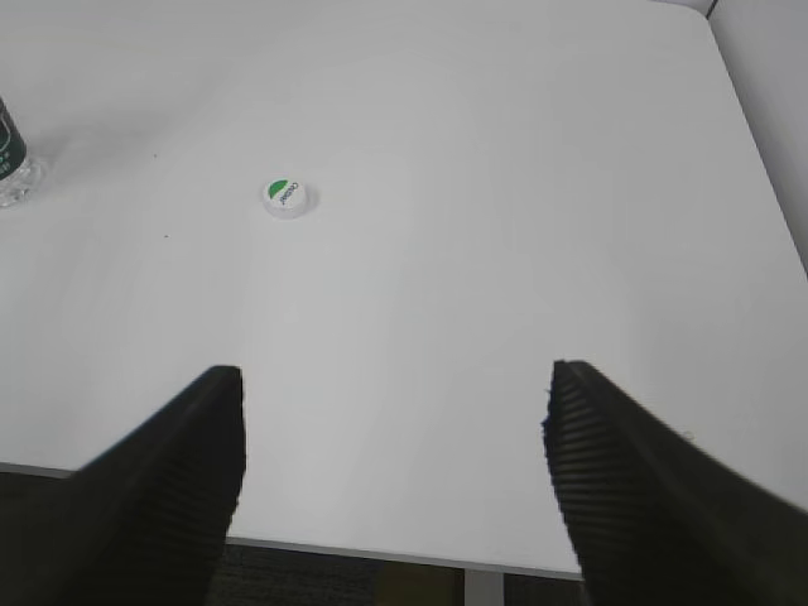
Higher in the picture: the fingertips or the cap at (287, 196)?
In the picture, the cap at (287, 196) appears higher than the fingertips.
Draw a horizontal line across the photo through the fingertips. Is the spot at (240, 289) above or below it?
In the photo, the spot at (240, 289) is above the fingertips.
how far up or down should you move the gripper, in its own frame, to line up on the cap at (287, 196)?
The gripper should go 58 mm down.
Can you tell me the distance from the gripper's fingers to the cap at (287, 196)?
The gap is 352 mm.
